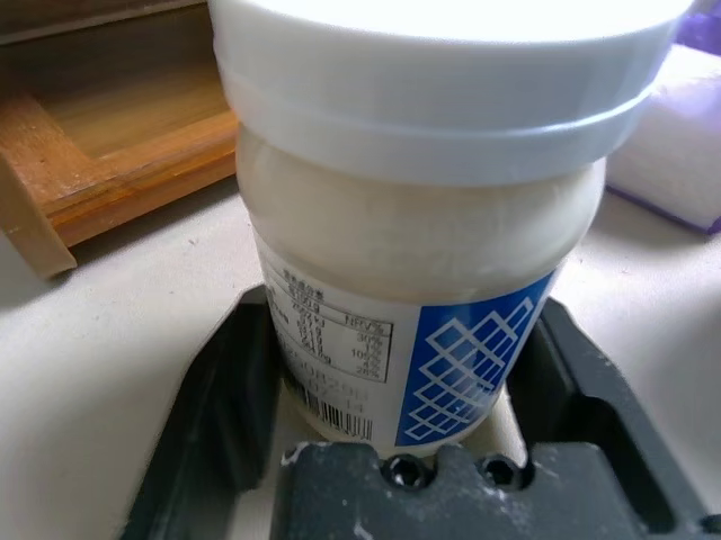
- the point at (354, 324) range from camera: 66 mm
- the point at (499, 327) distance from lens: 67 mm
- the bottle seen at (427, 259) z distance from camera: 57 mm
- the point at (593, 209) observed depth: 65 mm
